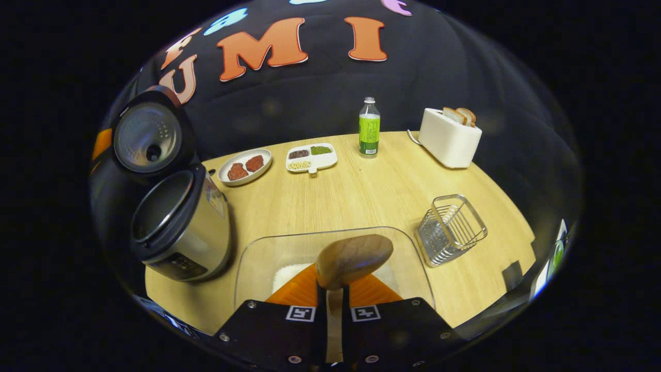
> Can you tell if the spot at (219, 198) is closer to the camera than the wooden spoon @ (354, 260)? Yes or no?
no
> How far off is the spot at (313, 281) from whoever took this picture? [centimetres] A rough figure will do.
10 centimetres
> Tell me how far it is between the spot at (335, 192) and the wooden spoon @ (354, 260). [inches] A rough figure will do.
13 inches
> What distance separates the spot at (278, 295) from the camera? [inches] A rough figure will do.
3 inches
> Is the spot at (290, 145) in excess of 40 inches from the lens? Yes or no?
no
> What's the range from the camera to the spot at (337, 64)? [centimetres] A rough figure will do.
47 centimetres
